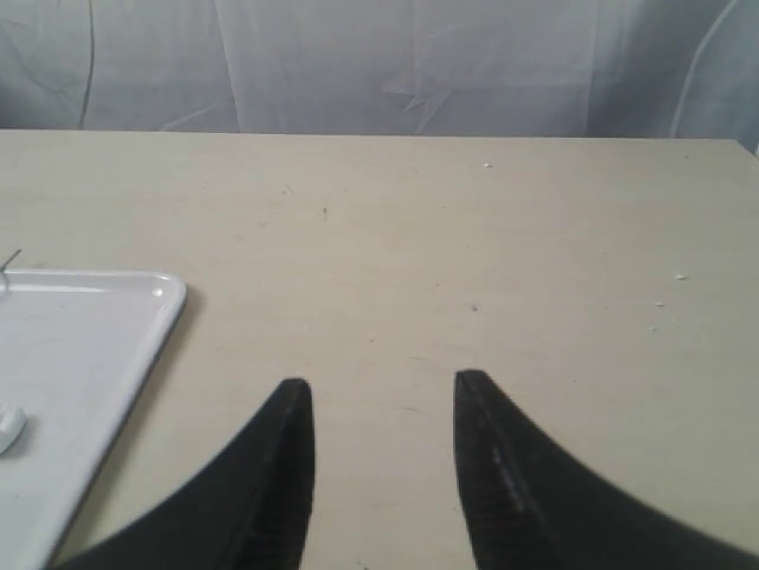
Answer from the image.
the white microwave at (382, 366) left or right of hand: Not in the image
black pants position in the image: No black pants in this image
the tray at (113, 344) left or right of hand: Left
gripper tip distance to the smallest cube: No smallest cube in this image
